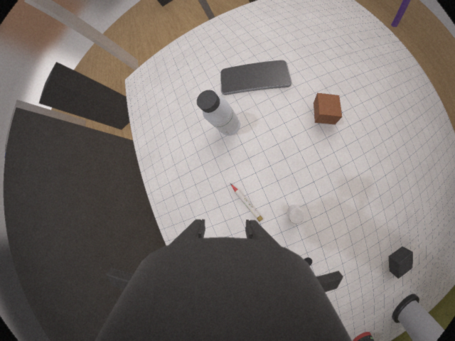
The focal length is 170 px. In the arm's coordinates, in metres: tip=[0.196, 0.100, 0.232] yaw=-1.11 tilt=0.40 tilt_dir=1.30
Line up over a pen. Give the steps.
Pen: at (247, 203)
Going straight down, the gripper lands at: (254, 201)
Error right in the picture ≈ -0.011 m
Error up in the picture ≈ -0.004 m
Picture right, in the arm's axes = (cos(yaw), sin(yaw)) = (cos(-1.11), sin(-1.11)) = (0.445, -0.896)
Picture up, in the arm's axes = (-sin(yaw), cos(yaw)) = (0.896, 0.445)
Move = error right × picture right + error up × picture up = -0.011 × (0.445, -0.896) + (-0.004) × (0.896, 0.445) = (-0.008, 0.008) m
Goal = tip + move = (0.196, 0.100) + (-0.008, 0.008) = (0.188, 0.108) m
Distance to move = √((-0.008)² + 0.008²) = 0.011 m
Lined up already (within 0.02 m)? 0.011 < 0.02, so yes
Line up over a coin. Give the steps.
Coin: at (308, 261)
Going straight down, the gripper lands at: (254, 201)
Error right in the picture ≈ 0.109 m
Error up in the picture ≈ -0.112 m
Picture right, in the arm's axes = (cos(yaw), sin(yaw)) = (cos(-1.11), sin(-1.11)) = (0.445, -0.896)
Picture up, in the arm's axes = (-sin(yaw), cos(yaw)) = (0.896, 0.445)
Move = error right × picture right + error up × picture up = 0.109 × (0.445, -0.896) + (-0.112) × (0.896, 0.445) = (-0.052, -0.148) m
Goal = tip + move = (0.196, 0.100) + (-0.052, -0.148) = (0.144, -0.048) m
Distance to move = √((-0.052)² + (-0.148)²) = 0.157 m
Lined up already (within 0.02 m)? 0.157 ≥ 0.02, so no
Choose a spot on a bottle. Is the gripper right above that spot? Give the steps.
Bottle: at (218, 112)
Going straight down, the gripper lands at: (254, 201)
Error right in the picture ≈ -0.038 m
Error up in the picture ≈ 0.130 m
Picture right, in the arm's axes = (cos(yaw), sin(yaw)) = (cos(-1.11), sin(-1.11)) = (0.445, -0.896)
Picture up, in the arm's axes = (-sin(yaw), cos(yaw)) = (0.896, 0.445)
Move = error right × picture right + error up × picture up = -0.038 × (0.445, -0.896) + 0.130 × (0.896, 0.445) = (0.100, 0.092) m
Goal = tip + move = (0.196, 0.100) + (0.100, 0.092) = (0.296, 0.192) m
Distance to move = √(0.100² + 0.092²) = 0.136 m
Lined up (within 0.02 m)? 0.136 ≥ 0.02, so no
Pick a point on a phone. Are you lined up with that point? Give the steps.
Phone: at (255, 77)
Going straight down, the gripper lands at: (254, 201)
Error right in the picture ≈ 0.007 m
Error up in the picture ≈ 0.243 m
Picture right, in the arm's axes = (cos(yaw), sin(yaw)) = (cos(-1.11), sin(-1.11)) = (0.445, -0.896)
Picture up, in the arm's axes = (-sin(yaw), cos(yaw)) = (0.896, 0.445)
Move = error right × picture right + error up × picture up = 0.007 × (0.445, -0.896) + 0.243 × (0.896, 0.445) = (0.221, 0.102) m
Goal = tip + move = (0.196, 0.100) + (0.221, 0.102) = (0.417, 0.202) m
Distance to move = √(0.221² + 0.102²) = 0.243 m
Lined up (within 0.02 m)? 0.243 ≥ 0.02, so no
